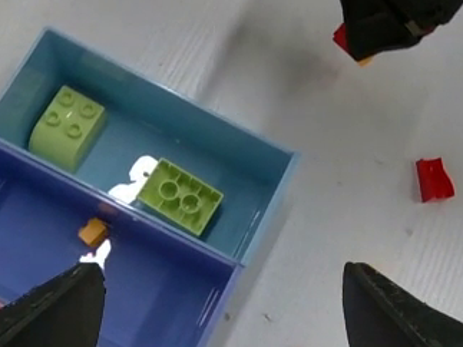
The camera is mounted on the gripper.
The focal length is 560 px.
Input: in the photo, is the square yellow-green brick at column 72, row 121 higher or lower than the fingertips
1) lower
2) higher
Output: 2
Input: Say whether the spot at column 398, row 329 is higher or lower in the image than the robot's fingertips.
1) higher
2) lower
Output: 2
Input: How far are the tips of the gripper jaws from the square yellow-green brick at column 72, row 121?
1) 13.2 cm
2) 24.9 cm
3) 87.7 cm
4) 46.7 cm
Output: 2
